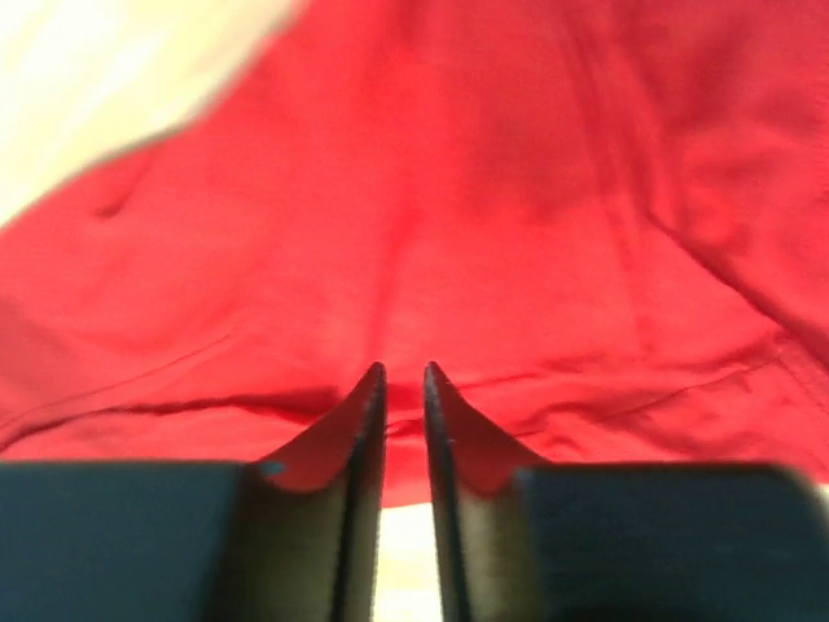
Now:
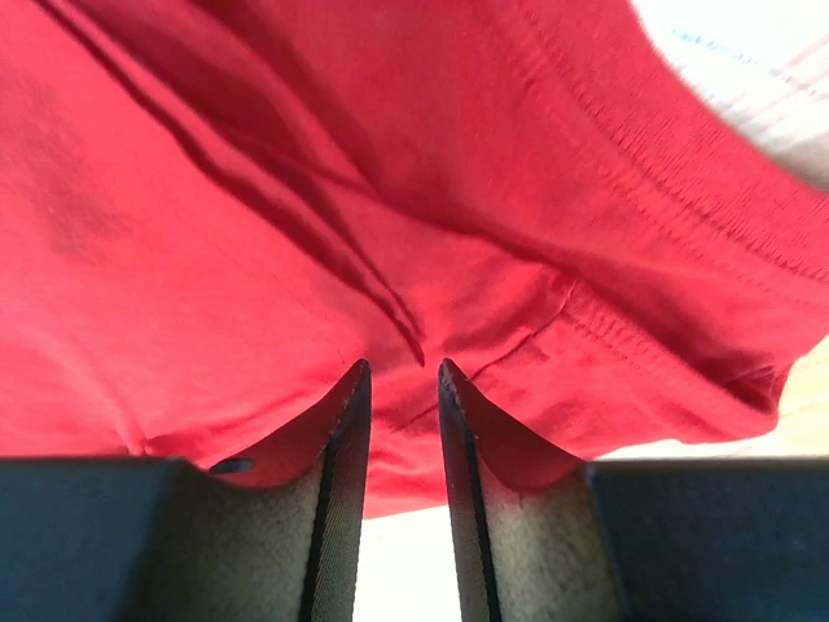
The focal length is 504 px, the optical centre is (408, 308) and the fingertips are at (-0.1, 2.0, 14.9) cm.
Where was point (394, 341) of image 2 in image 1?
[630, 351]
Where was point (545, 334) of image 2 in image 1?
[756, 372]
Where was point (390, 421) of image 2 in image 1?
[590, 414]
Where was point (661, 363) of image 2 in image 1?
out of view
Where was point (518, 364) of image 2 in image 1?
[721, 392]
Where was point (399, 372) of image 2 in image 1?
[622, 376]
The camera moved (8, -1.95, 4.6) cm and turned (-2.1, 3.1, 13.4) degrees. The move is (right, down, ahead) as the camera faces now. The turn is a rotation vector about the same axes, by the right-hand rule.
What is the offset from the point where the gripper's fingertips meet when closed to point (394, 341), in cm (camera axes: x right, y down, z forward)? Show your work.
Same point in image 1: (630, 351)
Lens distortion: small
Corrected for the turn = (630, 351) rotated by (2.1, -3.1, -13.4) degrees = (600, 284)
Disparity in x = 600 - 394 = 206 px
Pixels from centre = 600 - 408 = 192 px
Depth = (focal length · move right - pixels from centre · move ahead) / disparity = (504 · 8 - 192 · 4.6) / 206 = (4032 - 883.2) / 206 = 3148.8 / 206 = 15.3 cm
Right of the camera = (x - centre x) · depth / focal length = (394 - 408) · 15.3 / 504 = -0.4 cm
Down from the camera = (y - centre y) · depth / focal length = (341 - 308) · 15.3 / 504 = 1.0 cm
From the fingertips = (right, down, depth) - fingertips = (-0.4, 1.0, 15.3) - (-0.1, 2.0, 14.9) = (-0.3, -1.0, 0.4) cm
Would closing now pinch that exact spot? maybe
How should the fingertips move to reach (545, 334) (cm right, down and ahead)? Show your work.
Same point in image 1: (756, 372)
Lens distortion: small
Corrected for the turn = (756, 372) rotated by (2.1, -3.1, -13.4) degrees = (720, 275)
Disparity in x = 720 - 545 = 175 px
Pixels from centre = 720 - 408 = 312 px
Depth = (focal length · move right - pixels from centre · move ahead) / disparity = (504 · 8 - 312 · 4.6) / 175 = (4032 - 1435.2) / 175 = 2596.8 / 175 = 14.8 cm
Right of the camera = (x - centre x) · depth / focal length = (545 - 408) · 14.8 / 504 = 4.0 cm
Down from the camera = (y - centre y) · depth / focal length = (334 - 308) · 14.8 / 504 = 0.8 cm
From the fingertips = (right, down, depth) - fingertips = (4.0, 0.8, 14.8) - (-0.1, 2.0, 14.9) = (4.1, -1.2, -0.1) cm
Would closing now pinch that exact spot? maybe
